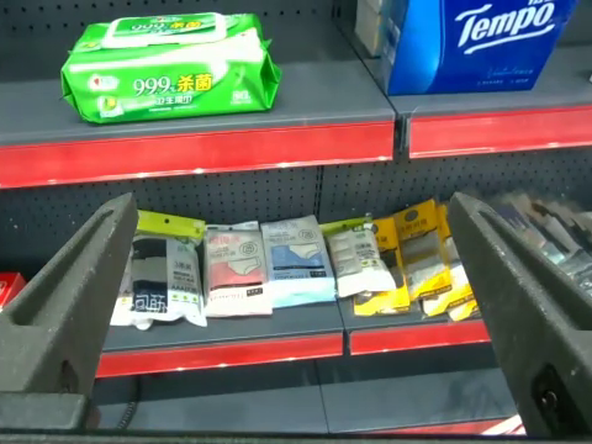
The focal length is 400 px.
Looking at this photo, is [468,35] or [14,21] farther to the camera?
[14,21]

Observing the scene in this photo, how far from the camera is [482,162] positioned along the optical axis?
845 mm

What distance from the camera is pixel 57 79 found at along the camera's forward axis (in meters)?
0.460

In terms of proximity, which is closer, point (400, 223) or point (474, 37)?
point (474, 37)

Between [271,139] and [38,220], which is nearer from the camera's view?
[271,139]

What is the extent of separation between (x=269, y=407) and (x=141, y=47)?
904 mm

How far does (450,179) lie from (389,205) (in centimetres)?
13.2

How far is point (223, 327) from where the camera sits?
27.53 inches

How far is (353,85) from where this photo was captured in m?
0.450

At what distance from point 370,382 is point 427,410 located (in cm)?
14.8

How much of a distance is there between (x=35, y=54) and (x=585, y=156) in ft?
3.321

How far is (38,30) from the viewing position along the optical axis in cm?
56.0

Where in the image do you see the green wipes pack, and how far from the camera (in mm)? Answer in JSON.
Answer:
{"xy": [172, 67], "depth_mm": 357}

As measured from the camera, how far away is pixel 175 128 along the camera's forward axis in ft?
1.220

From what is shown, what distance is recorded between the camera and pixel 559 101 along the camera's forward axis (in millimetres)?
438

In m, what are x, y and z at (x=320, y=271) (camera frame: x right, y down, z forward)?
(0.042, 0.091, 0.751)

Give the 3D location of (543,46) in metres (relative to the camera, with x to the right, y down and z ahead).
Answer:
(0.242, -0.174, 0.422)

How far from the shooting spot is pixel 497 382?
112.8cm
